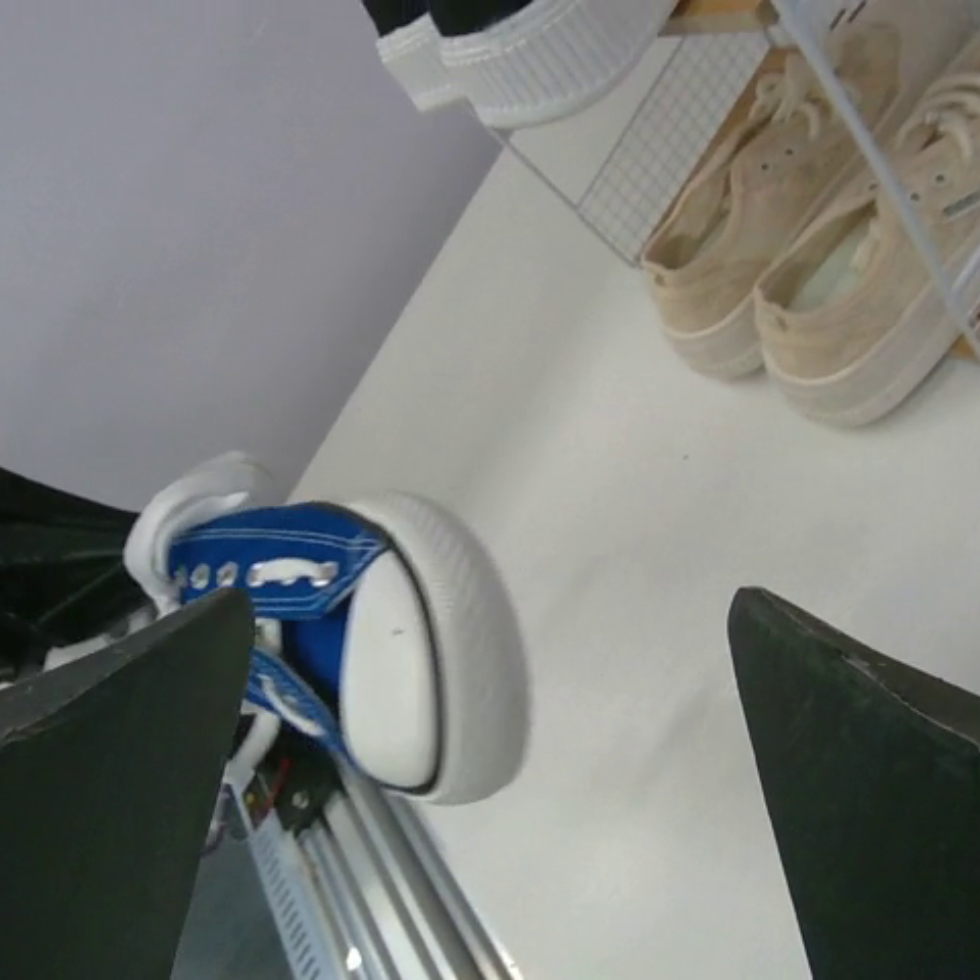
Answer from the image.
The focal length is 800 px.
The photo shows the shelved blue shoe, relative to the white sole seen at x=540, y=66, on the left.
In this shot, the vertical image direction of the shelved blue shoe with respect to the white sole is down.
